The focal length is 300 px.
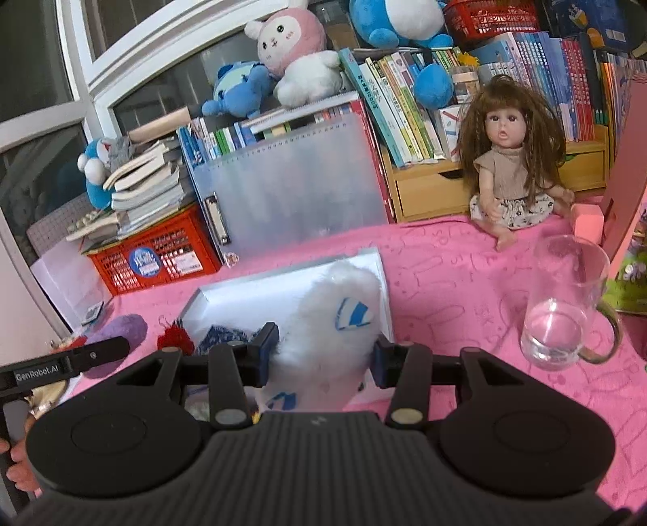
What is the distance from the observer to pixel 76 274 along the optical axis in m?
0.583

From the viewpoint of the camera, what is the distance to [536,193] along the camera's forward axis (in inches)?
14.96

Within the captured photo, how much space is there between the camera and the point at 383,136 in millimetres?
512

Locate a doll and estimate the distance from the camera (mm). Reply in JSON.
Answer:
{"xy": [516, 178], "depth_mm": 383}

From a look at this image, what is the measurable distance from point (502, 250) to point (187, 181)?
0.559 m

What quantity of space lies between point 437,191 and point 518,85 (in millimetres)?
241

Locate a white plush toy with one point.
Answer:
(332, 324)

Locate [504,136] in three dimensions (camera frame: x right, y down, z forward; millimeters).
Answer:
(270, -179, 354)

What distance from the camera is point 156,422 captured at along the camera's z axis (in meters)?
0.050

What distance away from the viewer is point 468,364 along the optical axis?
3.00 inches

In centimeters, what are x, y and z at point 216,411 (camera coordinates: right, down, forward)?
(-2.3, 3.4, 5.8)

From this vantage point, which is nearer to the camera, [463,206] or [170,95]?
[463,206]

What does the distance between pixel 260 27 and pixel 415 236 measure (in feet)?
1.876

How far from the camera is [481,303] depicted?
0.306 meters

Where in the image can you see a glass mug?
(562, 308)

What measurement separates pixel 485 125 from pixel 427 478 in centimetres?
48.1

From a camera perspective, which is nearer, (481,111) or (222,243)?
(481,111)

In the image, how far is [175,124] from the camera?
50.7cm

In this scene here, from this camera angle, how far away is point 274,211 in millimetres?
540

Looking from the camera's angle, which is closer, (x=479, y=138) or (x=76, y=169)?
(x=479, y=138)
